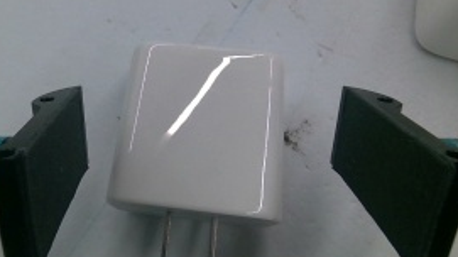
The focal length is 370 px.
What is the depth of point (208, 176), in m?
0.096
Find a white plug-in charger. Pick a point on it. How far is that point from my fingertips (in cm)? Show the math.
Where the fingertips would meet: at (208, 130), depth ≈ 11.4 cm
White plug-in charger: at (196, 134), depth ≈ 10.0 cm
Ahead = object depth − fingertip depth = 10.0 − 11.4 = -1.4 cm
Right of the fingertips ≈ -0.4 cm
Down from the fingertips ≈ 0.0 cm
Distance = √(ahead² + right² + down²) = √((-1.4)² + (-0.4)² + 0.0²) = 1.5 cm
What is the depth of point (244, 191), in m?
0.094
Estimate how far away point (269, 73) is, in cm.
10.7
